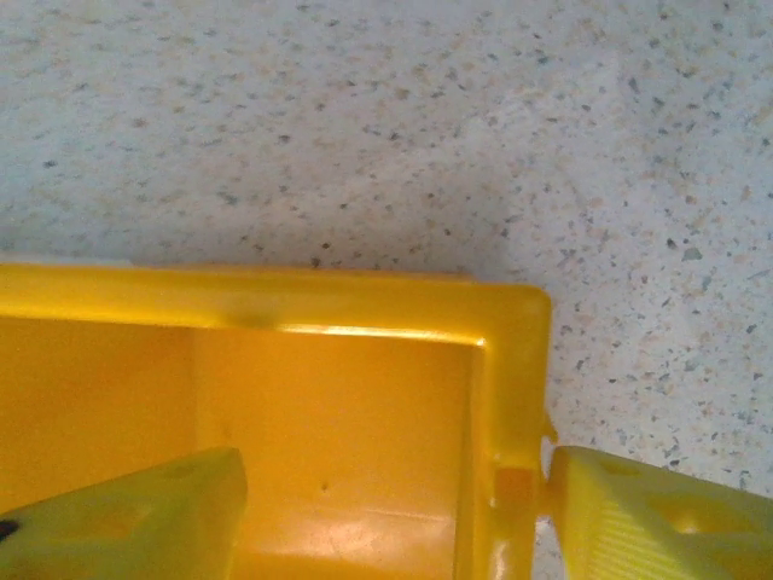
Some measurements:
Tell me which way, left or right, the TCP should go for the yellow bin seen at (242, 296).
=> Left.
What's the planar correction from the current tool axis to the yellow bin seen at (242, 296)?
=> 0.027 m left, 0.035 m up.
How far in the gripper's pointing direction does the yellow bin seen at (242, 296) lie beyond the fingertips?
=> About 0.006 m.
